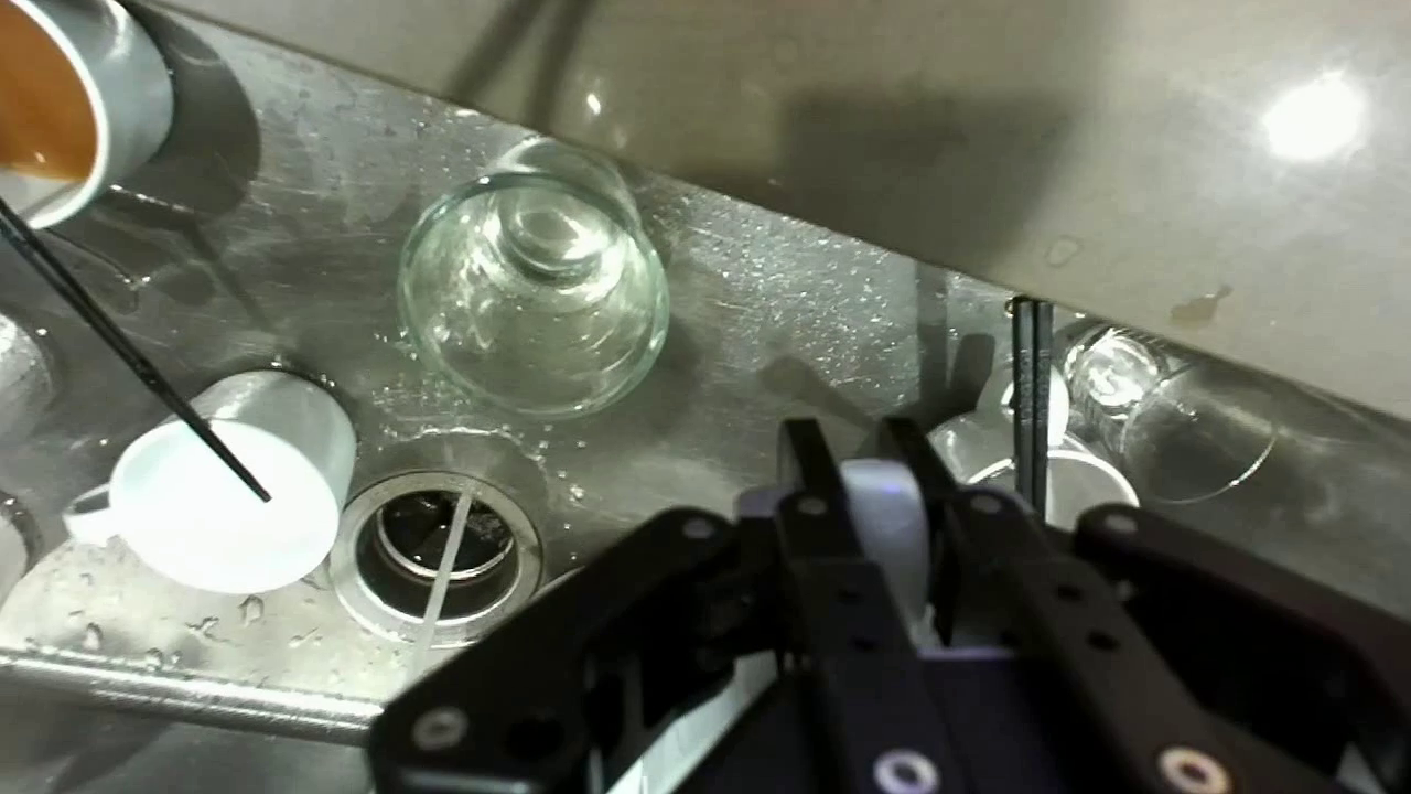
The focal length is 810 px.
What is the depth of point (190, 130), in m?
0.34
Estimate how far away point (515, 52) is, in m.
0.17
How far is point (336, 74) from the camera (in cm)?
33.3
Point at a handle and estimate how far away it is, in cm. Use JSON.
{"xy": [90, 522], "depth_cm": 34.4}
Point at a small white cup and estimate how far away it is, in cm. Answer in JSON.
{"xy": [223, 542], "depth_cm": 35.4}
